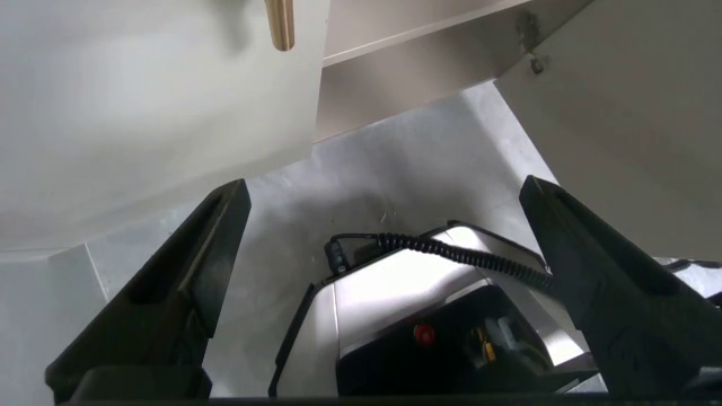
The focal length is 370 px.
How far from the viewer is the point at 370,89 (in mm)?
618

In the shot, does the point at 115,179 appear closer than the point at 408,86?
Yes

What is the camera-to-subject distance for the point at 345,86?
0.608m

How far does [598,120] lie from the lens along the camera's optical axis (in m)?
0.508

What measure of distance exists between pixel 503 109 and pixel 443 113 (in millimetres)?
138

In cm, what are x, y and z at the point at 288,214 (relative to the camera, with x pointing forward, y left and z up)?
(69.8, 13.3, -1.4)

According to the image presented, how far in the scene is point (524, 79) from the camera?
593 mm

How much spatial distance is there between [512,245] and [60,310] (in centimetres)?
66.7

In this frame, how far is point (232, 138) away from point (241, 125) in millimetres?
31

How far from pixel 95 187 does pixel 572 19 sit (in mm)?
586

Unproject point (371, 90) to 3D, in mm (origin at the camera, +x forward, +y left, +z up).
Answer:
(618, -23, 197)

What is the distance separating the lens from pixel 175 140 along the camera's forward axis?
0.999ft

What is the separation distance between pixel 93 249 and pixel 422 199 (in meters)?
0.611

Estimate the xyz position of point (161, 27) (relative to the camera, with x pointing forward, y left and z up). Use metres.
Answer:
(0.171, 0.092, 0.085)

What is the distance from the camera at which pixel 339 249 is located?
0.532 meters

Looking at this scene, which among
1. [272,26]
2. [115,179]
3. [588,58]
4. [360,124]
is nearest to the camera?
[272,26]

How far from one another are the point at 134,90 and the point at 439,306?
44.1 centimetres

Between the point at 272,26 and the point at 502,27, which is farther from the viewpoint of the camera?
the point at 502,27

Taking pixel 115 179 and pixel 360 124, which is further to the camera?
pixel 360 124

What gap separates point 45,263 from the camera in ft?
1.747

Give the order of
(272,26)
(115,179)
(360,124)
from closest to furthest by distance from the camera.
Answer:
(272,26) → (115,179) → (360,124)

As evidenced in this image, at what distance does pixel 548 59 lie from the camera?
0.532 meters

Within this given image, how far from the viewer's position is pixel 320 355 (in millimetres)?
485
